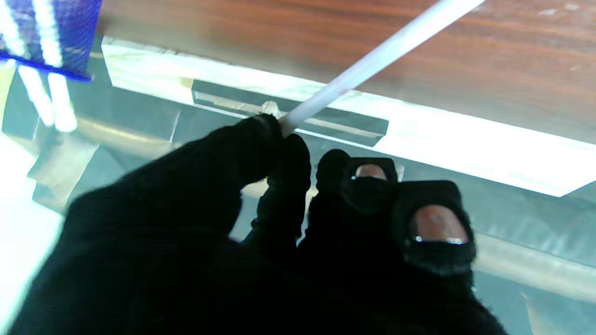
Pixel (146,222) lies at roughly 6 centimeters from the camera.
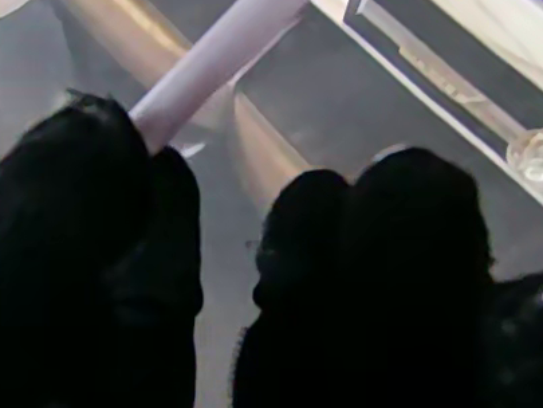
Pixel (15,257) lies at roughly 8 centimeters from the camera.
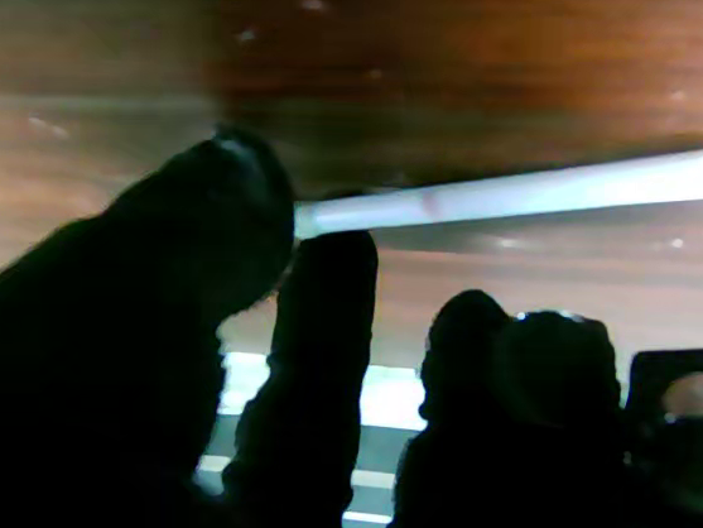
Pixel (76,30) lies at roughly 9 centimeters from the camera.
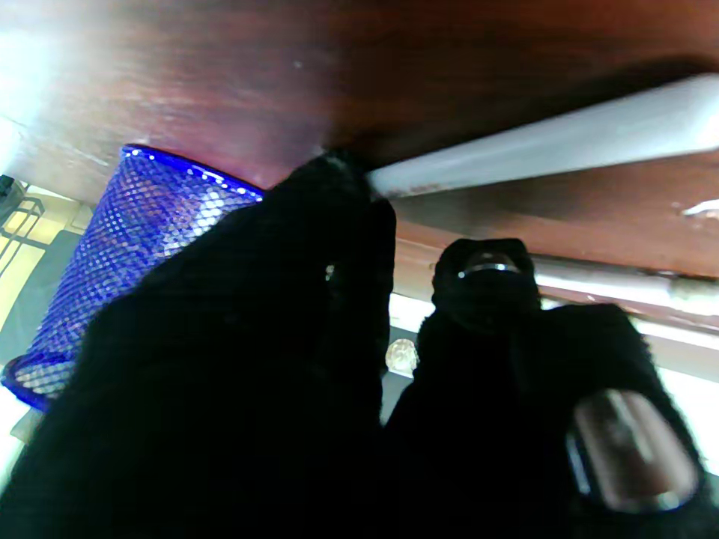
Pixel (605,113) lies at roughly 5 centimeters from the camera.
